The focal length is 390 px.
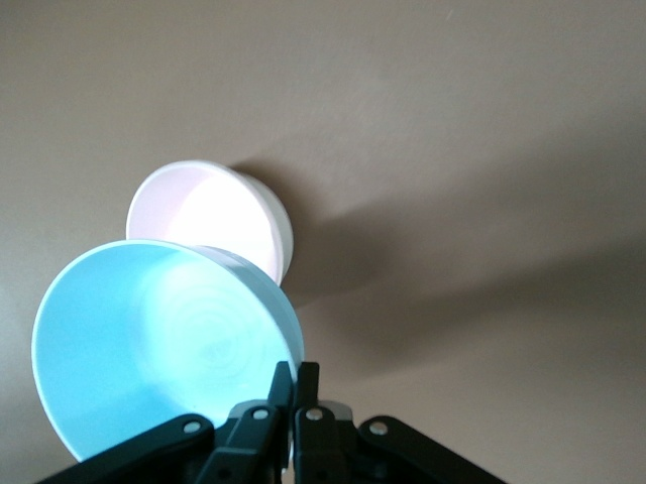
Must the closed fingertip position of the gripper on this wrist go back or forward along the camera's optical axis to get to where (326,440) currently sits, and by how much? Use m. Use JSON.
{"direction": "back", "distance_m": 0.059}

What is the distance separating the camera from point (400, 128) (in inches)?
9.88

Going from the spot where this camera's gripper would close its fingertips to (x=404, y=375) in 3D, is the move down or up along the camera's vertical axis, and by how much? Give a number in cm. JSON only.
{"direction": "down", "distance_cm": 3.9}

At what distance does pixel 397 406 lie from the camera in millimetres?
298

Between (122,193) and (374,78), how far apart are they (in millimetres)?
236

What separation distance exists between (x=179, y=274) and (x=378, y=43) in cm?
18.3

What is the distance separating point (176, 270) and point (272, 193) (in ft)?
0.385

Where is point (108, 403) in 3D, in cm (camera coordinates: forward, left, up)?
(18.0, 10.1, -7.5)

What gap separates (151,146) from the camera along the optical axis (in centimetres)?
31.9

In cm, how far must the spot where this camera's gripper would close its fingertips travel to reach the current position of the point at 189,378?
7.1

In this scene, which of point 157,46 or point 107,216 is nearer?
point 157,46

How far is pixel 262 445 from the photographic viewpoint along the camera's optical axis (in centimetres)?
10.1

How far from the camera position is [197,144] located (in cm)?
30.4

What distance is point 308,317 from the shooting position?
306 millimetres

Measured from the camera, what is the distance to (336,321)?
298 millimetres

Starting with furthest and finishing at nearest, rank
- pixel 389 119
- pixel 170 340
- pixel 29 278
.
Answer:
1. pixel 29 278
2. pixel 389 119
3. pixel 170 340

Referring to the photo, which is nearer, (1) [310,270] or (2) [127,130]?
(1) [310,270]

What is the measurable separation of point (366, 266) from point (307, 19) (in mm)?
171

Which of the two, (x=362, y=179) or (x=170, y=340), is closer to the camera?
(x=170, y=340)

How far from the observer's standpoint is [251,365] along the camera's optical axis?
0.196 metres

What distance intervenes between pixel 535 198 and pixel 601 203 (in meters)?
0.034

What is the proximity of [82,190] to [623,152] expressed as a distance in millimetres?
412

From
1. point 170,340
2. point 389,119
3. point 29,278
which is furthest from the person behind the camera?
point 29,278

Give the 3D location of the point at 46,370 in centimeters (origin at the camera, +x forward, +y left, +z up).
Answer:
(16.4, 11.8, -5.4)

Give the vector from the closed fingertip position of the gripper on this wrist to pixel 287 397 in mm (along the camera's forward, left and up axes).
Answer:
(-34, 2, 8)

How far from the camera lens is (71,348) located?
17.3 centimetres

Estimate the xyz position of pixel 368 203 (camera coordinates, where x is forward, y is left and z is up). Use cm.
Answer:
(27.0, -3.0, 2.8)
